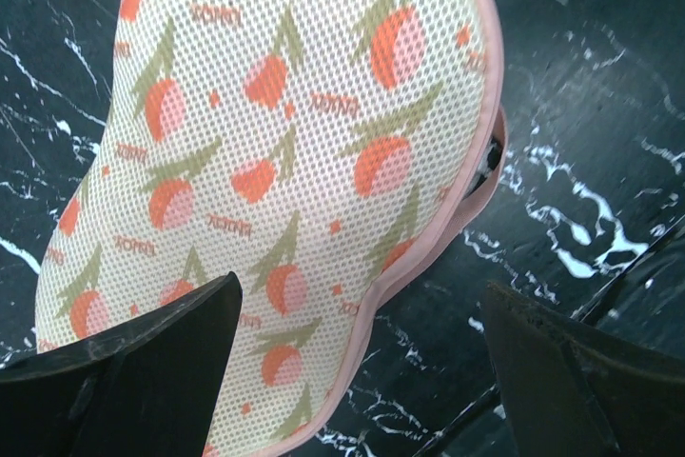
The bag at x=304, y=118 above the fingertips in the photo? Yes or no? yes
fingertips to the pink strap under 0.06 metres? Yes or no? no
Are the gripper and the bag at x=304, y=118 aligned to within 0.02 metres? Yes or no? no
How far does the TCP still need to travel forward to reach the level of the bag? 0.070 metres
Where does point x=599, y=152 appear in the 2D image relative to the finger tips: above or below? above
